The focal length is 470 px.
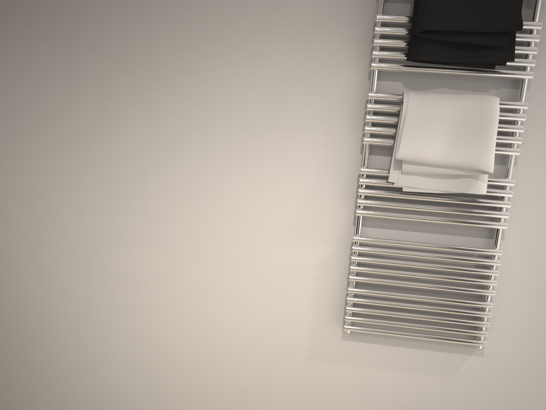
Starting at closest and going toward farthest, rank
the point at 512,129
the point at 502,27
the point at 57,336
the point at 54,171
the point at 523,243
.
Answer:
the point at 502,27, the point at 512,129, the point at 523,243, the point at 54,171, the point at 57,336

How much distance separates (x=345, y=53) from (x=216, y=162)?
21.7 inches

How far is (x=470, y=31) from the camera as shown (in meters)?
1.30

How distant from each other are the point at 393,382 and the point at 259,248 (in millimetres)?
680

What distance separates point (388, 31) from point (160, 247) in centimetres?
105

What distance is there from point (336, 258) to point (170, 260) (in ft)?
1.94

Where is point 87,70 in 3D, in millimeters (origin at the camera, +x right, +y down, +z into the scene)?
(-624, -401, 1591)

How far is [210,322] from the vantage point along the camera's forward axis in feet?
5.66

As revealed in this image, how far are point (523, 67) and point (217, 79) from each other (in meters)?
0.94

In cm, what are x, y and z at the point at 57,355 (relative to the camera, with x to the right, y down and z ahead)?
(-83, 64, 183)

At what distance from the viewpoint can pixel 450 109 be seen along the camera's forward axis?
1.40 metres

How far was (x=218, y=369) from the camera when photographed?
1761 millimetres

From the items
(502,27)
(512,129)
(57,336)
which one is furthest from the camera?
(57,336)

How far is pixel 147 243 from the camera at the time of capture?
169 cm

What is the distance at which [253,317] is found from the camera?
1702mm

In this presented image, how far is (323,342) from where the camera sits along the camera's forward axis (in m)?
1.69

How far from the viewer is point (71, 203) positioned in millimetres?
1697

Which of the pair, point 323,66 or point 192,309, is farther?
point 192,309

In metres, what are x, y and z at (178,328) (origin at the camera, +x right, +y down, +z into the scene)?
(-0.35, 0.51, 1.75)

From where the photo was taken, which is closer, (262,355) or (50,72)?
(50,72)

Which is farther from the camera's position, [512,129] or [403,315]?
[403,315]

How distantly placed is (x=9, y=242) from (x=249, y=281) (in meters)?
0.91

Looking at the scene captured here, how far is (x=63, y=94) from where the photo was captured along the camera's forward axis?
63.7 inches
